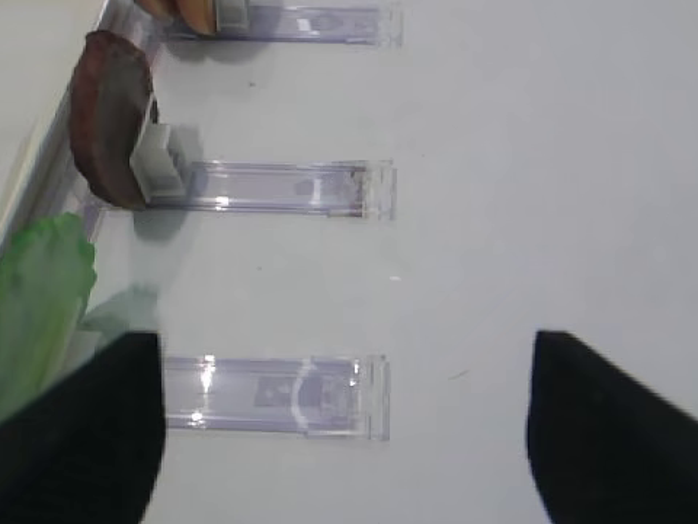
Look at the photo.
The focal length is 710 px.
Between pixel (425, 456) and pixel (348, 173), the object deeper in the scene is pixel (348, 173).
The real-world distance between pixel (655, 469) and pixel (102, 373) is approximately 71 millimeters.
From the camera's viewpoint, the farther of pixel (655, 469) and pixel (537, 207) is pixel (537, 207).
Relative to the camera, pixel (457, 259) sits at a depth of 353 millimeters.
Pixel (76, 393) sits 94 millimeters from the camera.
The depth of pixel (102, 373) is 100 millimeters.
